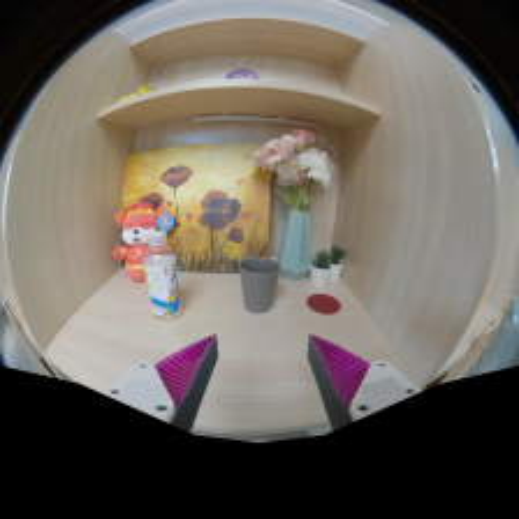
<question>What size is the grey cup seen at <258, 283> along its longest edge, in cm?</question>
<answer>12.1</answer>
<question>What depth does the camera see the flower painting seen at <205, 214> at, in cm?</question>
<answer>57.4</answer>
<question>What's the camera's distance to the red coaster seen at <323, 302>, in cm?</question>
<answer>48.8</answer>
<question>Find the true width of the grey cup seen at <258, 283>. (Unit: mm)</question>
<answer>71</answer>
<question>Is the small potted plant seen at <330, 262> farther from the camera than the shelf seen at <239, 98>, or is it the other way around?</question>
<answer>small potted plant</answer>
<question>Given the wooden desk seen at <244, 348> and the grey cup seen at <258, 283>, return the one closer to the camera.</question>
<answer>wooden desk</answer>
